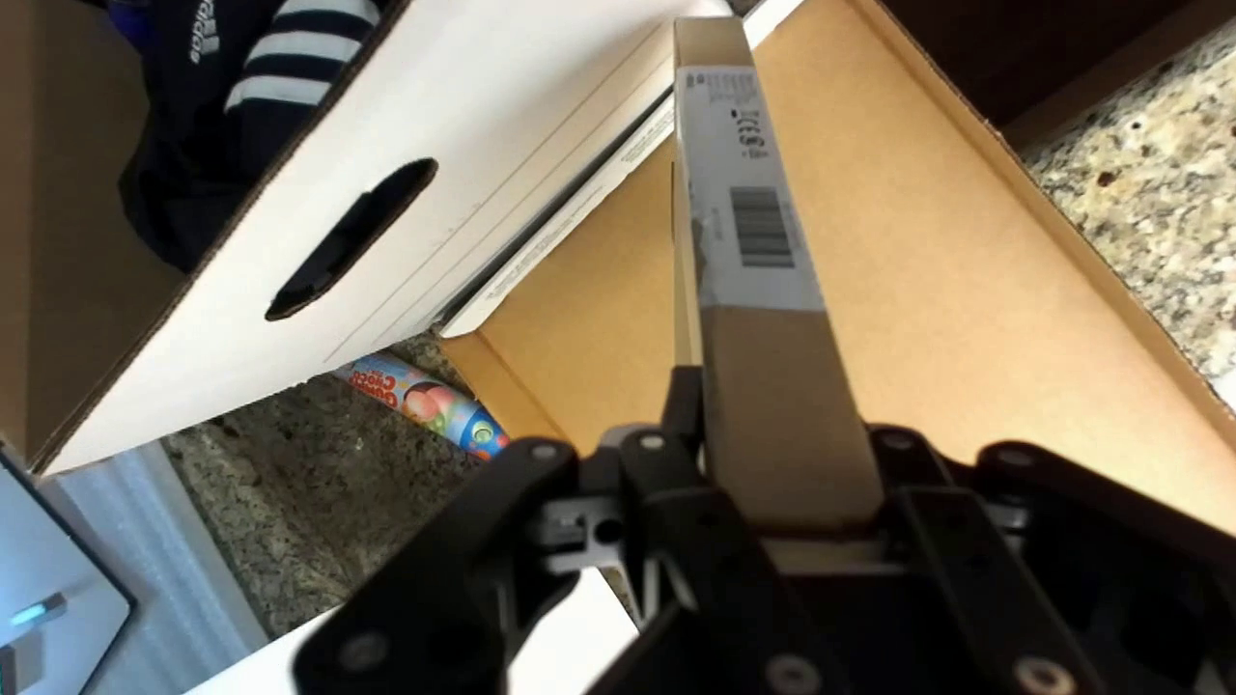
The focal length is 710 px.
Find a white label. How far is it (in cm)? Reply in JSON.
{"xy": [757, 271], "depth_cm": 16.2}
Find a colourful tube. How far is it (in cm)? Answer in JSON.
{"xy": [379, 375], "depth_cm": 50.9}
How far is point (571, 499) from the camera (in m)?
0.12
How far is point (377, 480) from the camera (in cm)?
56.0
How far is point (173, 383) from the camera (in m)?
0.29
